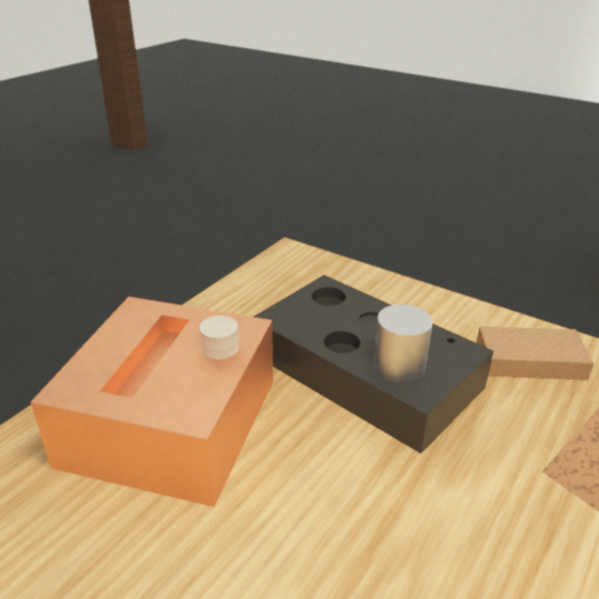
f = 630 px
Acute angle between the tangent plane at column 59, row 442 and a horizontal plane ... 90 degrees
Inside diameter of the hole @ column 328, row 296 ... 36 mm
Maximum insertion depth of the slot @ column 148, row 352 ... 18 mm
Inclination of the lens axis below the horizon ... 33 degrees
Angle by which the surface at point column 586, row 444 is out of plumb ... 68 degrees
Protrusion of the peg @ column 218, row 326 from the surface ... 23 mm
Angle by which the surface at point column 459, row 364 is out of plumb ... 90 degrees
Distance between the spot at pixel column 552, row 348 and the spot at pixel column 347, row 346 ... 204 mm
